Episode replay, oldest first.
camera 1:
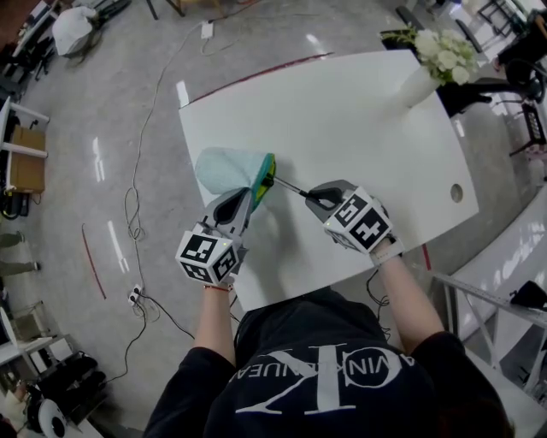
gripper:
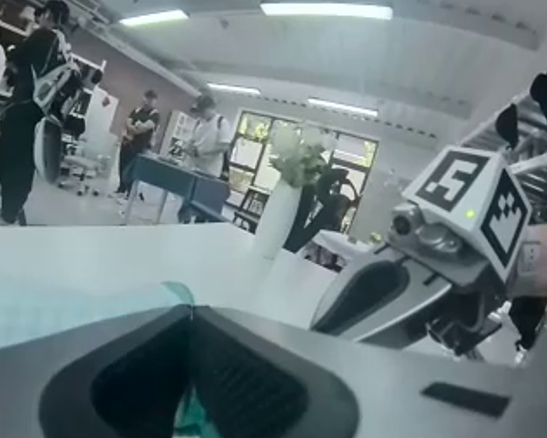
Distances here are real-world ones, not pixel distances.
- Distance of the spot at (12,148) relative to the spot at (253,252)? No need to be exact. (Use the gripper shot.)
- 1.7 meters
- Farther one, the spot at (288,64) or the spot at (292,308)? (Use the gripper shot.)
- the spot at (288,64)
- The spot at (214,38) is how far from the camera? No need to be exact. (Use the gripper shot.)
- 3.6 meters
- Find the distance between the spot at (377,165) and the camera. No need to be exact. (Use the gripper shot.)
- 5.4 meters
